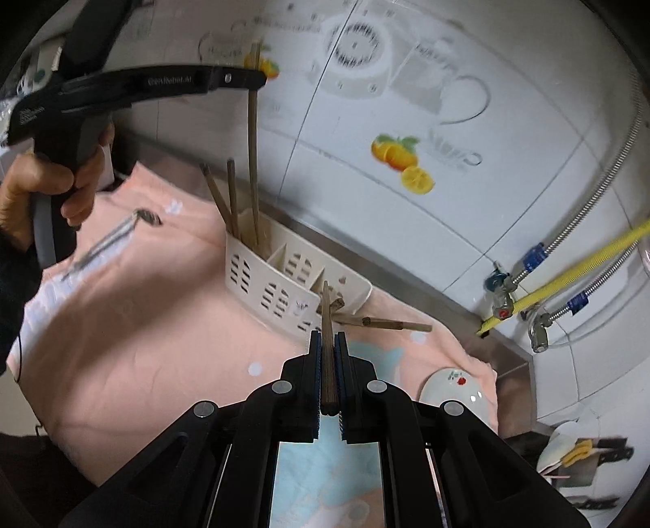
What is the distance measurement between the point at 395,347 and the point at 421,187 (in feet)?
0.956

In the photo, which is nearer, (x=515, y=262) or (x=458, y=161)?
(x=458, y=161)

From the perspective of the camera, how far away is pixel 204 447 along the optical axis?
0.165 ft

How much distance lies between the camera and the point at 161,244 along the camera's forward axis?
1.276 ft

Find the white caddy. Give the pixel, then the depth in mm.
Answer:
[280,284], 294 mm

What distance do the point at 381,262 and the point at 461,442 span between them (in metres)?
0.362

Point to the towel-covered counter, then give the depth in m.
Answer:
(134, 325), 0.296 m

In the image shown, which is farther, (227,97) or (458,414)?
(227,97)

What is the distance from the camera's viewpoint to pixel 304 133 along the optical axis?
0.310 metres

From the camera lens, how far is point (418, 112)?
0.783 feet

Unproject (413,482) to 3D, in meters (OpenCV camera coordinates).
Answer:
(0.021, 0.048, 0.041)

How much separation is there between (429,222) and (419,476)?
34.4 centimetres

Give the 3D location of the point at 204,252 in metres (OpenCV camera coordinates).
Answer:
(-0.216, -0.043, 0.416)

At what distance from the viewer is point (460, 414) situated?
2.41 inches

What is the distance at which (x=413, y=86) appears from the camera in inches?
8.58

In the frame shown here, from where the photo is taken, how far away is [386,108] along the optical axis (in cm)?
25.0

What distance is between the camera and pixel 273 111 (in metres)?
0.297

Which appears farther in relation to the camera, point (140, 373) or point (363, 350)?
point (363, 350)

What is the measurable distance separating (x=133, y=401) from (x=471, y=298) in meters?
0.563
